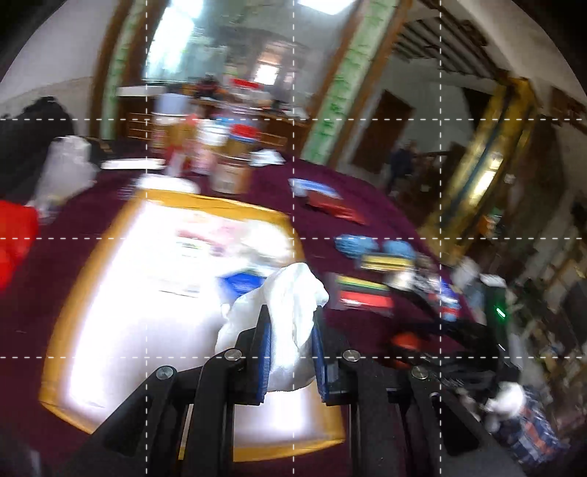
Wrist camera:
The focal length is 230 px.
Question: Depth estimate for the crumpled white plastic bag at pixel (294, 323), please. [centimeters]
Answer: 11.0 cm.

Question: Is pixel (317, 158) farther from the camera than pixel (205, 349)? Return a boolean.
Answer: True

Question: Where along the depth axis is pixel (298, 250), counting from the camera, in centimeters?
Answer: 36.9 cm.

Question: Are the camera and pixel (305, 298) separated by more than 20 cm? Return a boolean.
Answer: False

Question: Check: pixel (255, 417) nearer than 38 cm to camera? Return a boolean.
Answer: True

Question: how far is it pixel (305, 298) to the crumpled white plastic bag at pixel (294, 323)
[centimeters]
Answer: 1.6 cm.

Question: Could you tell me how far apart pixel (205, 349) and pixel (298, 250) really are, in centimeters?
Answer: 22.4 cm.

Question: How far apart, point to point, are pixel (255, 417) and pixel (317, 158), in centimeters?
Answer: 152.5 cm.

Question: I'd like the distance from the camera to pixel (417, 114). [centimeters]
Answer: 378.7 cm.

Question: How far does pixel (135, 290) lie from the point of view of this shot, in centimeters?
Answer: 19.8 cm.

